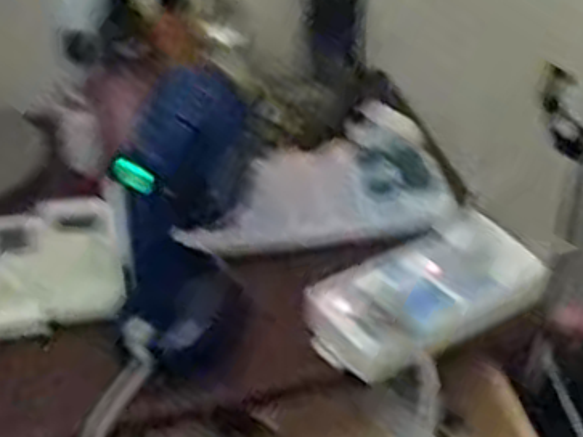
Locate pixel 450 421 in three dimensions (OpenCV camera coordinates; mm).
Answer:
(135, 173, 946)

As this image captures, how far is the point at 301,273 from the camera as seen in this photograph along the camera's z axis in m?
0.909

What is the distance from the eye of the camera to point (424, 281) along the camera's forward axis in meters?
0.835

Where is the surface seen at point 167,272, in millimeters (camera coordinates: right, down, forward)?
(-85, 37, 799)

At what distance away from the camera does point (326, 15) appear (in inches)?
43.28

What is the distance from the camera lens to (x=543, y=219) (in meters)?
1.080

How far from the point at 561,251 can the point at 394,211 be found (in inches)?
9.10

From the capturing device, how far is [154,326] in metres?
0.791

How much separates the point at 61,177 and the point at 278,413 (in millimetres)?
277

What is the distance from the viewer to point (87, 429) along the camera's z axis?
2.518 feet

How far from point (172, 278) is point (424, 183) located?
0.919ft

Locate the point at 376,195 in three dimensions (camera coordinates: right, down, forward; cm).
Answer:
(7.3, -2.0, 95.9)

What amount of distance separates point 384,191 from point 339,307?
0.590 ft

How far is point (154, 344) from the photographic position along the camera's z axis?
0.793m

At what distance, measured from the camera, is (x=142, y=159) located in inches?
29.13

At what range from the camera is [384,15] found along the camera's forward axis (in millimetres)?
1110
